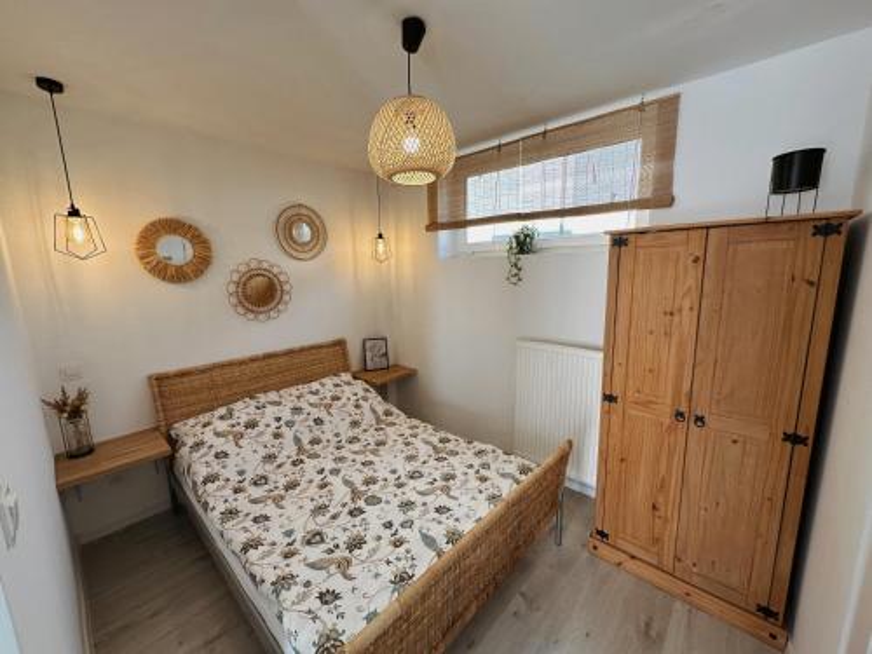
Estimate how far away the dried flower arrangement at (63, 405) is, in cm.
197.2
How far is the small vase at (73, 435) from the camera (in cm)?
201.0
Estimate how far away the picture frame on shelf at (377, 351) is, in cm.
343.2
